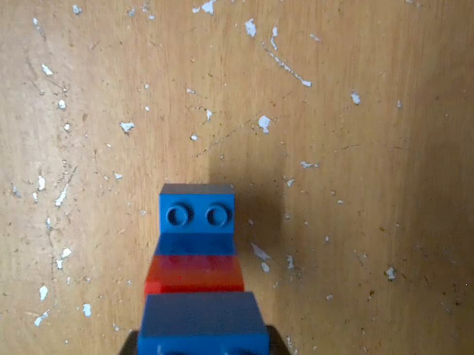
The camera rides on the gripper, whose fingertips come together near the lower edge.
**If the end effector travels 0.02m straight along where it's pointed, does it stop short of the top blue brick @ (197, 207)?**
yes

